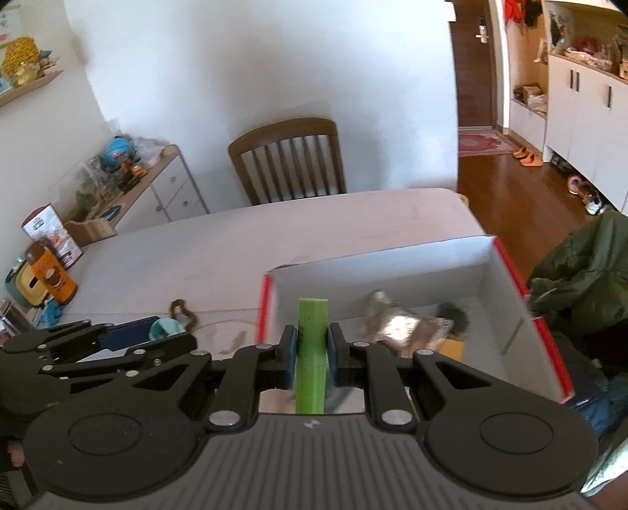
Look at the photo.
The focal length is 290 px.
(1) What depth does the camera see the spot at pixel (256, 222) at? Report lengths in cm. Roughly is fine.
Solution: 63
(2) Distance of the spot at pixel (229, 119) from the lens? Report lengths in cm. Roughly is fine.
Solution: 115
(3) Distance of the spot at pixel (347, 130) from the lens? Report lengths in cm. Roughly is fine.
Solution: 117
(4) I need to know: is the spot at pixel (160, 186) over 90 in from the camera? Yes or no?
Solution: No
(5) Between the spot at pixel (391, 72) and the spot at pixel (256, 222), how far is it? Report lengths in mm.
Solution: 884
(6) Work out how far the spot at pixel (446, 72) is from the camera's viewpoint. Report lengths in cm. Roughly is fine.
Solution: 94
